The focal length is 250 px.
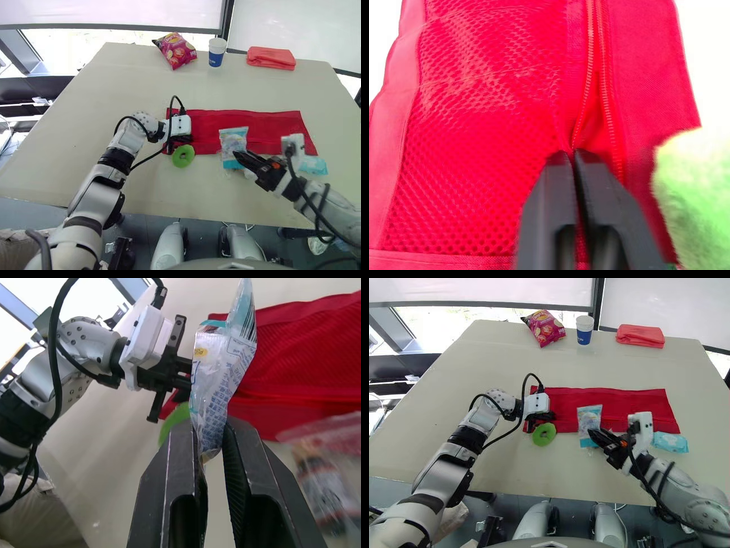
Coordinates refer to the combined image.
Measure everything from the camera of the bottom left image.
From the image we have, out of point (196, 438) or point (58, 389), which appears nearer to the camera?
point (196, 438)

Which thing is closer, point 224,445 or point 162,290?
point 224,445

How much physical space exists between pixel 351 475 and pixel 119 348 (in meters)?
0.241

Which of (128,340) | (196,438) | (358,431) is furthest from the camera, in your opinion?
(128,340)

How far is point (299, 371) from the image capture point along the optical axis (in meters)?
0.220

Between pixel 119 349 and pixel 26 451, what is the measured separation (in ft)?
0.556

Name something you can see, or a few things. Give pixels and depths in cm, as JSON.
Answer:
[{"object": "small bottle", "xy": [323, 478], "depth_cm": 16.6}]

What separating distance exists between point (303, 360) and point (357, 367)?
1.77 inches

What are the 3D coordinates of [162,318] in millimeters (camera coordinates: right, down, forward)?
(-16, -85, 218)

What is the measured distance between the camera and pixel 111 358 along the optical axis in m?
0.273

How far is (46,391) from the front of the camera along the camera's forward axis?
27.8 cm

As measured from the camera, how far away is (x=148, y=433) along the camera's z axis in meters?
0.311

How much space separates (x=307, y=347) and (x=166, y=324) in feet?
0.439

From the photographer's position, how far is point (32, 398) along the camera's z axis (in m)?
0.277

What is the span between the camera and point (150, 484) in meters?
0.062

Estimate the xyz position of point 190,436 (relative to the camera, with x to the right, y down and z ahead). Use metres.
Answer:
(0.003, 0.007, 0.074)

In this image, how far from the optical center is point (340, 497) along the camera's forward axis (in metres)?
0.154

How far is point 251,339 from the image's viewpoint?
8.2cm
